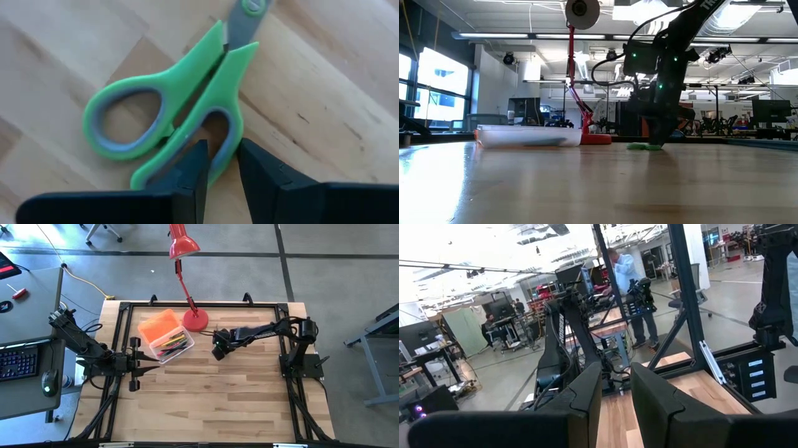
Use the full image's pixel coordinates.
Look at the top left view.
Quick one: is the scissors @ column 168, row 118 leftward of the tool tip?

Yes

